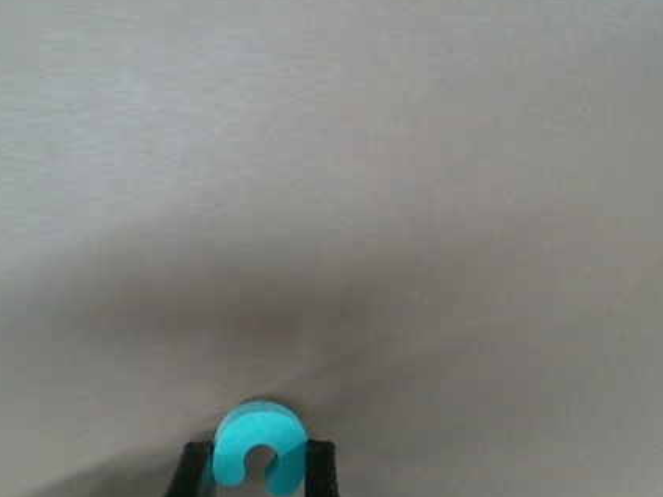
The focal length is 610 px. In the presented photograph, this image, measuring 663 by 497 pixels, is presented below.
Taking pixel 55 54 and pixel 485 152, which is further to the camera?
pixel 485 152

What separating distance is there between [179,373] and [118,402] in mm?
18

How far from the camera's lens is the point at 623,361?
19.5 cm

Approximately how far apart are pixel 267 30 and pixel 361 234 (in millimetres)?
62

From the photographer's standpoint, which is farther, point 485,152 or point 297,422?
point 485,152

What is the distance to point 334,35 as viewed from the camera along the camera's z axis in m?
0.169

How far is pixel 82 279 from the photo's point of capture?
0.521 feet

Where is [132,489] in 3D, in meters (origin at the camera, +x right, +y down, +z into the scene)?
(-0.056, 0.067, 0.166)

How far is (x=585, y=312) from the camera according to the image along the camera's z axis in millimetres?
191

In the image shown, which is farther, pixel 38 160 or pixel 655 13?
pixel 655 13

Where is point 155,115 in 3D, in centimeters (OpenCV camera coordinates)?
(-4.7, -3.6, 16.0)

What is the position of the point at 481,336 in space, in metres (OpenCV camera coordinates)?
(0.045, 0.026, 0.184)

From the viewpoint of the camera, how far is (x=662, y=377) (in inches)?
7.81

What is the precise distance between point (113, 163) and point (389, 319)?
88 mm

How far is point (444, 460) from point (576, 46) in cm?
13.0

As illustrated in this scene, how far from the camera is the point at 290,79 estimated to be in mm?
167

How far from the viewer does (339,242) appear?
0.568 ft

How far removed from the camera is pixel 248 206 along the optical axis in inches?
6.57

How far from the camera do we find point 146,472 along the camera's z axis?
16.6 cm

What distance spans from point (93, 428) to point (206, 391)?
0.032m

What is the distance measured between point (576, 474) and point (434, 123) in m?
0.118
